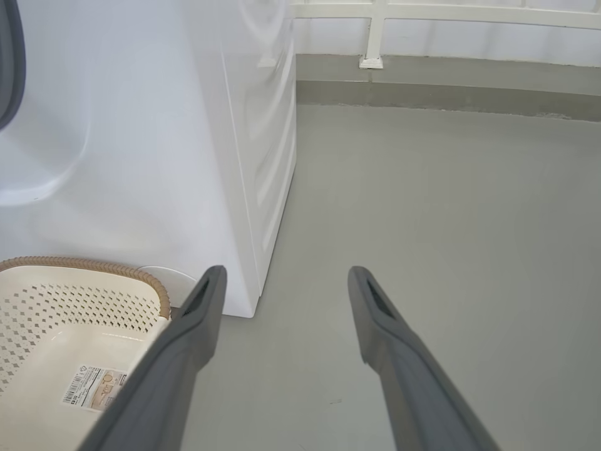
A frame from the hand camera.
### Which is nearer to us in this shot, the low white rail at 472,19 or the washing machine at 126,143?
washing machine

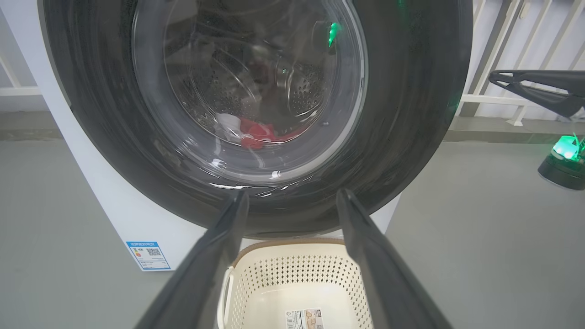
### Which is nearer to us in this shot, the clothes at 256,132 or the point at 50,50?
point at 50,50

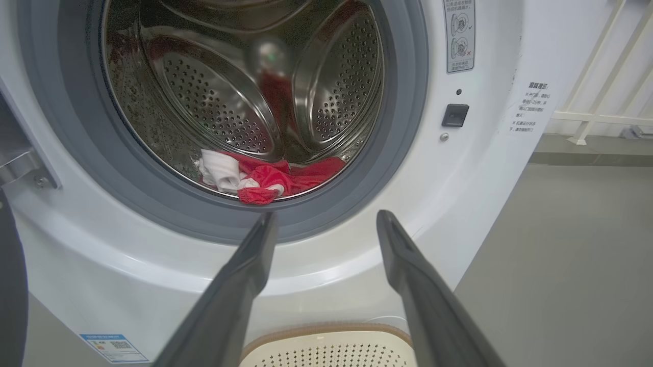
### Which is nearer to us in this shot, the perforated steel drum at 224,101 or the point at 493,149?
point at 493,149

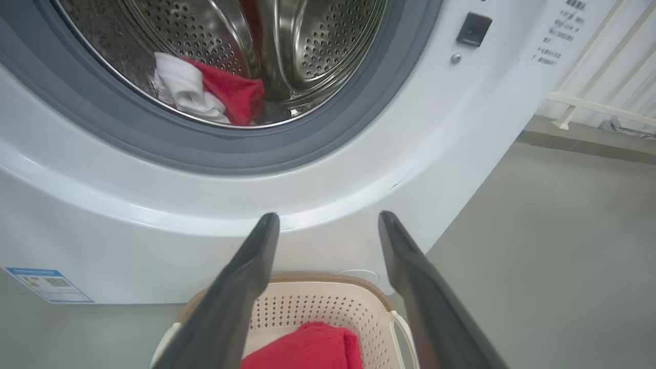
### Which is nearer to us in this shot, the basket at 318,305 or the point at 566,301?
basket at 318,305

